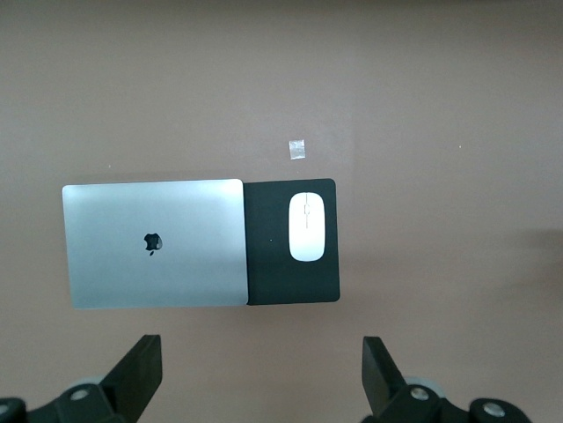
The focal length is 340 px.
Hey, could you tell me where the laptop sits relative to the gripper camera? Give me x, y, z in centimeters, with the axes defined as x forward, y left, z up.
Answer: [56.2, 21.9, -4.8]
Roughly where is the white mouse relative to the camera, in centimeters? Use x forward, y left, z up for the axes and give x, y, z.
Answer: [56.1, -3.5, 1.7]
